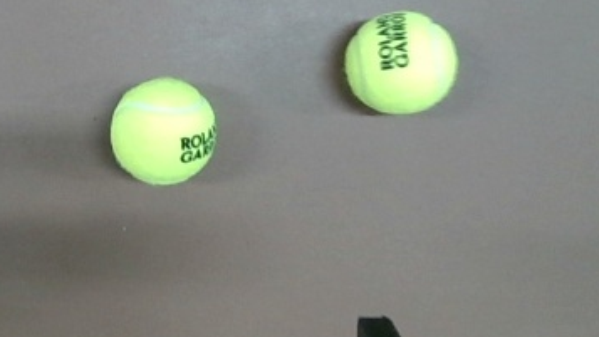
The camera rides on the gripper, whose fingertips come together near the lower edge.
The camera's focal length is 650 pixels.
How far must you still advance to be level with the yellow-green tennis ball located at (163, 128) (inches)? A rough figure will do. 9in along the approach axis.
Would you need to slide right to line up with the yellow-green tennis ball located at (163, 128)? No
